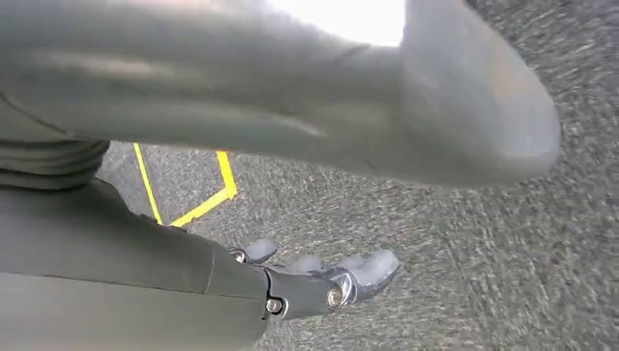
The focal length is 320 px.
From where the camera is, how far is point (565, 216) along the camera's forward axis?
1.865 feet

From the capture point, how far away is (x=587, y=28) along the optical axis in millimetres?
551

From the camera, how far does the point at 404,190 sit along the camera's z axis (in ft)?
2.469

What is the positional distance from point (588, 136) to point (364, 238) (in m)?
0.497

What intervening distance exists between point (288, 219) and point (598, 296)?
0.720 meters

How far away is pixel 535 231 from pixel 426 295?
266 mm

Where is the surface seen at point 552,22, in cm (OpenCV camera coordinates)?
(44.8, -28.7, 57.8)

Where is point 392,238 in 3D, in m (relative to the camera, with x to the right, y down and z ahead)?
(0.202, 0.148, 0.774)

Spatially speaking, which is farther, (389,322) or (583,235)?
(389,322)

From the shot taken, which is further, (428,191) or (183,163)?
(183,163)

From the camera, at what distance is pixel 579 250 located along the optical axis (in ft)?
1.828

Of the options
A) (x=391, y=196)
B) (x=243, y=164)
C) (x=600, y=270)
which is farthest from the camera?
(x=243, y=164)

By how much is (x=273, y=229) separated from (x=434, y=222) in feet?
1.673

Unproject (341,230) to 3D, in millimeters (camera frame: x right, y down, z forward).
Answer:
(87, 144, 861)

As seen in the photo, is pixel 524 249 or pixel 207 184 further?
pixel 207 184

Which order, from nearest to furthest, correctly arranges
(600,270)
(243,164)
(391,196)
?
(600,270)
(391,196)
(243,164)

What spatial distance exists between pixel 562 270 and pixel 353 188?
45.8cm

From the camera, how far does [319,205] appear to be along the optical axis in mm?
906

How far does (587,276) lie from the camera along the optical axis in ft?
1.809

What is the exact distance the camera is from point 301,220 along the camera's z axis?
0.947 metres

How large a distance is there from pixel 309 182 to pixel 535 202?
545 millimetres

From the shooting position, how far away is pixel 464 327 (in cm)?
67.5

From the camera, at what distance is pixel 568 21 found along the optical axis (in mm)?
567
